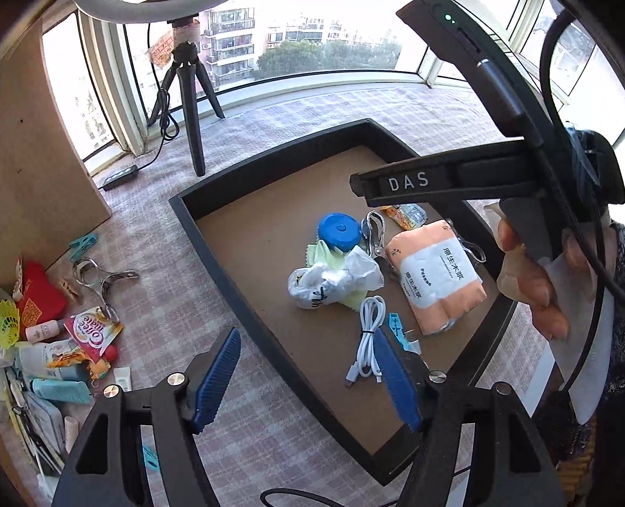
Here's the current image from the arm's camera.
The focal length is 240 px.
the surface at 235,248 or the surface at 475,180 nearer to camera
Tell me briefly.

The surface at 475,180 is closest.

distance camera the surface at 219,282
Give it in millimeters. Tell me briefly.

Approximately 193 millimetres.

Estimate how far from the lens the surface at 163,250 is. Give it in millimeters. Tell me briefly.

247 millimetres from the camera.

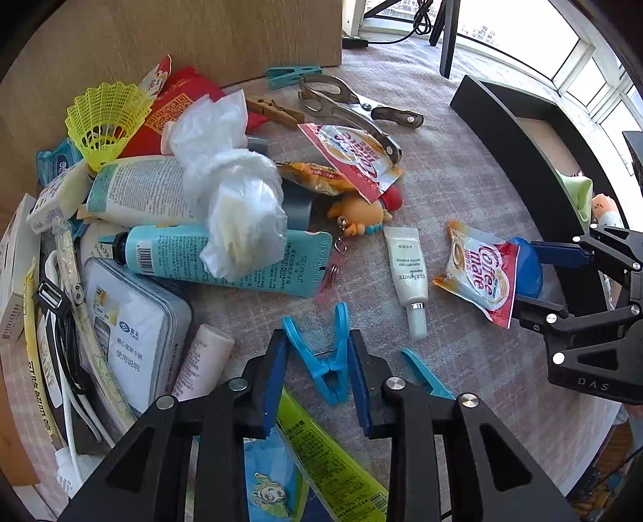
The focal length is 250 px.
the surface at 405,384 or the surface at 510,276 nearer to camera
Tell me briefly.

The surface at 405,384 is closest.

distance camera the surface at 116,345
Give it in millimeters. Tell me briefly.

Approximately 87 millimetres.

Estimate how far from the lens the surface at 394,476 is. Give it in millimeters. Tell me briefly.

45 millimetres from the camera.

